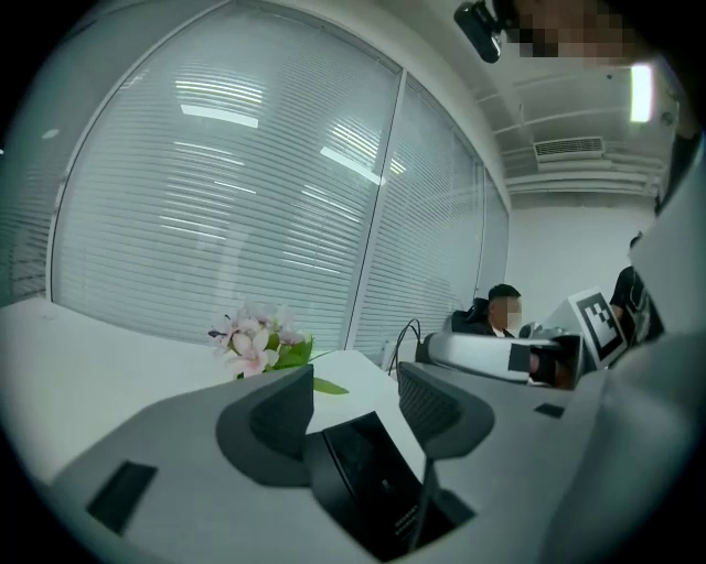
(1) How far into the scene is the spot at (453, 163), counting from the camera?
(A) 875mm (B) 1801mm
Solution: A
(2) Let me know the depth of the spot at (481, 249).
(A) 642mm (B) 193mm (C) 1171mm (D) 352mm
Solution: C
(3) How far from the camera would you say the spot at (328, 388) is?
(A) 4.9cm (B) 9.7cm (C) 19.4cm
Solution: C
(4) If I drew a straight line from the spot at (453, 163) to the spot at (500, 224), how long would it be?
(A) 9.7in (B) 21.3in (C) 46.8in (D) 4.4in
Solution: C
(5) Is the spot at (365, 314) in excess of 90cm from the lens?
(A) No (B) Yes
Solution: A
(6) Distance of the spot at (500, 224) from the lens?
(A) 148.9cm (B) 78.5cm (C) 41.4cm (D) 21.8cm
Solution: A
